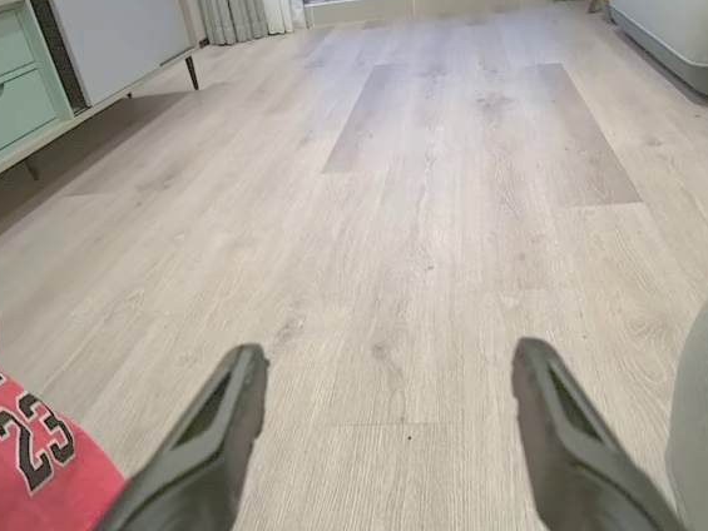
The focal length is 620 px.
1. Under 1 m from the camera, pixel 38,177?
nope
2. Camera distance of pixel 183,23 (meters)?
Somewhere near 2.520 m.
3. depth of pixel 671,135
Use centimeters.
About 153.0 cm from the camera.
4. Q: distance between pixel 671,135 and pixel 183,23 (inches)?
Approximately 74.6 in.
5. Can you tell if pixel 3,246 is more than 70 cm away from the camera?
yep
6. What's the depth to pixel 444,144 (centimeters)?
The depth is 173.1 cm.
